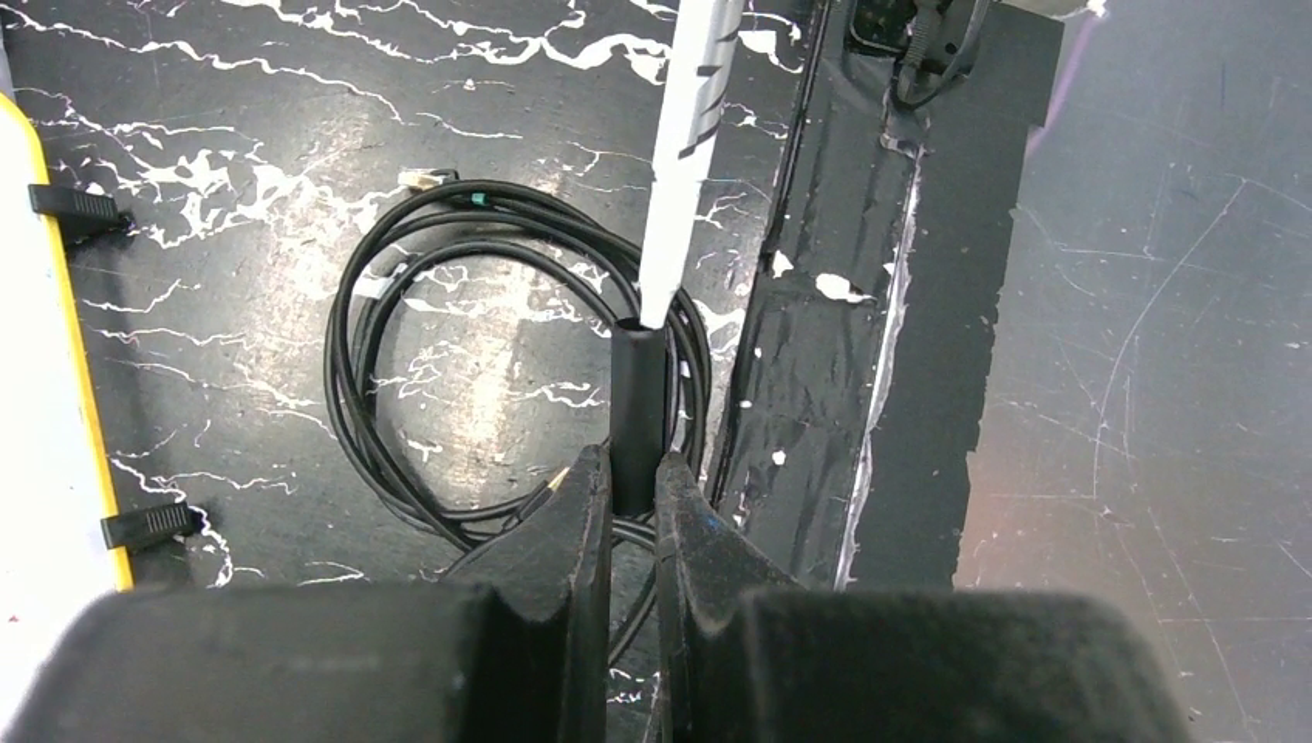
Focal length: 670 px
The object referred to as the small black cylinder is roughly 38 mm long.
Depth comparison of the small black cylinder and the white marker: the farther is the small black cylinder.
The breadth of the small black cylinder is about 11 mm.
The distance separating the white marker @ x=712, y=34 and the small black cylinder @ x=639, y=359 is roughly 58 mm.
